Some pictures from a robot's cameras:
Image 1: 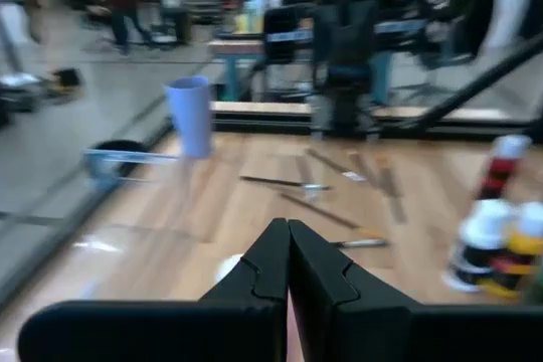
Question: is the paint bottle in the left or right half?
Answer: right

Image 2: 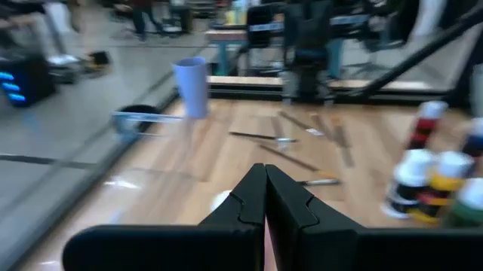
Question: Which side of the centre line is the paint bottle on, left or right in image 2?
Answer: right

